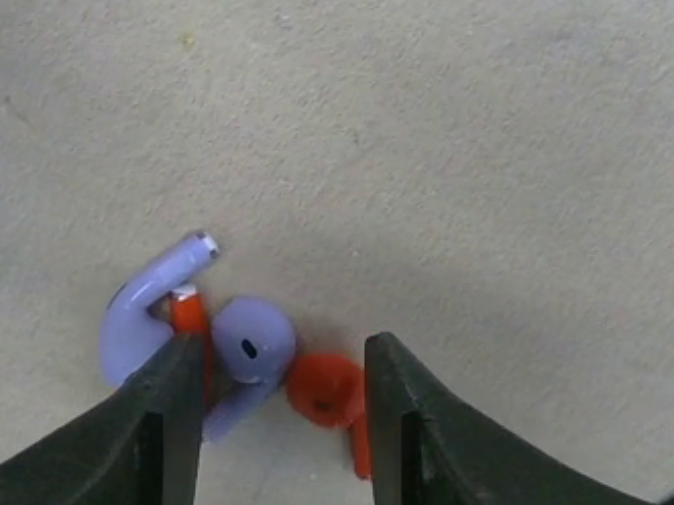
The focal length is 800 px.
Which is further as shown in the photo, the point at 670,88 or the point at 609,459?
the point at 609,459

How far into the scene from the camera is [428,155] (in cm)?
15.3

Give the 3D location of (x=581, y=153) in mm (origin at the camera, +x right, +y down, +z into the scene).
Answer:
(47, -19, 157)

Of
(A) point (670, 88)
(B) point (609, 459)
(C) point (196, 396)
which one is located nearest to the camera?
(C) point (196, 396)

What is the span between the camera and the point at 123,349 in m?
0.154

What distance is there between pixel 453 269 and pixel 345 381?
3.1cm

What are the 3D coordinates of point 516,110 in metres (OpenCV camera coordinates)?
(0.033, -0.026, 0.152)

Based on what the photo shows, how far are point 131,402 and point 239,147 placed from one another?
58 millimetres

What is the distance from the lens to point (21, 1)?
0.133 meters

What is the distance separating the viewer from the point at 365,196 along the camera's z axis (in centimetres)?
15.3

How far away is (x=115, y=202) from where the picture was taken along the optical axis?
0.481ft

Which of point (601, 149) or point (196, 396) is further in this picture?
point (601, 149)

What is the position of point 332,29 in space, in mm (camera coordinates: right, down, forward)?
(-1, -39, 143)

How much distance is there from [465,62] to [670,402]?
0.294 feet

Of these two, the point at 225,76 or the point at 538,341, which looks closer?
the point at 225,76

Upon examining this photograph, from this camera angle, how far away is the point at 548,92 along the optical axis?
152 mm

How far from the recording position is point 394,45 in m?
0.145

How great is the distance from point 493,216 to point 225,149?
5.4 cm

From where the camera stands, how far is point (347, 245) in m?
0.156

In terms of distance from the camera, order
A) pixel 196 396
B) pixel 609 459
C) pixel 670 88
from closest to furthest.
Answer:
1. pixel 196 396
2. pixel 670 88
3. pixel 609 459

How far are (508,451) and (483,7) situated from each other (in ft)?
0.281

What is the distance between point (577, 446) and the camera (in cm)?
17.9

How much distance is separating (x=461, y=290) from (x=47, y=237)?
0.266ft
